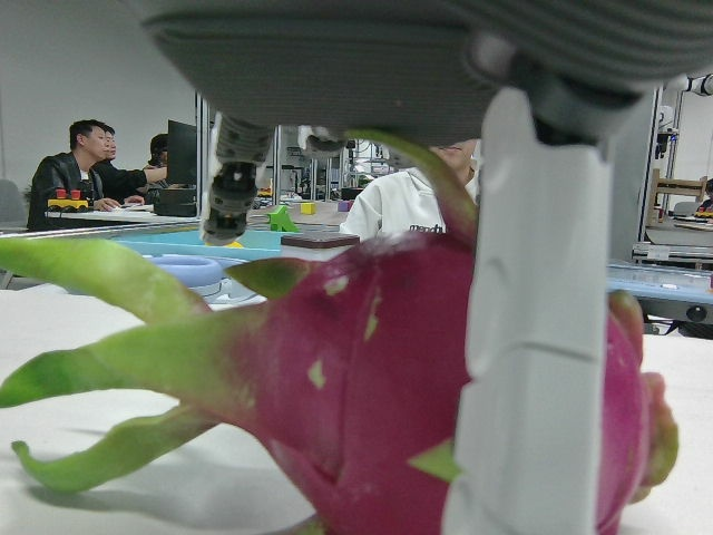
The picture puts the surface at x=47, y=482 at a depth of 18.8 centimeters.
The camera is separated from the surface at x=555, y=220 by 6.7 centimeters.
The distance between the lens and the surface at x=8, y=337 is 36.3 centimeters.
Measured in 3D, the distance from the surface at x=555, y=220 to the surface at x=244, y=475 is 18.0 centimeters.
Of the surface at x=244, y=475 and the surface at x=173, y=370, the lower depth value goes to the surface at x=173, y=370.
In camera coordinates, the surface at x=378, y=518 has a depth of 11.8 centimeters.
